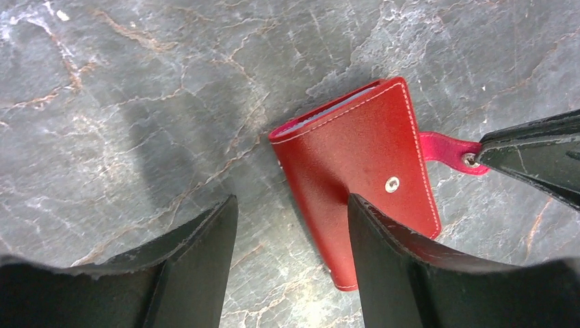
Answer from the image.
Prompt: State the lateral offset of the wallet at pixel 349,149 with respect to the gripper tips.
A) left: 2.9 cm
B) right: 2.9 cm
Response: B

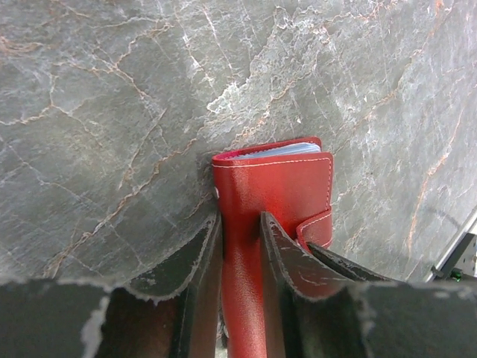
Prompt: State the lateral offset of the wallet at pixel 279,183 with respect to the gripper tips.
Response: right: 1.9 cm

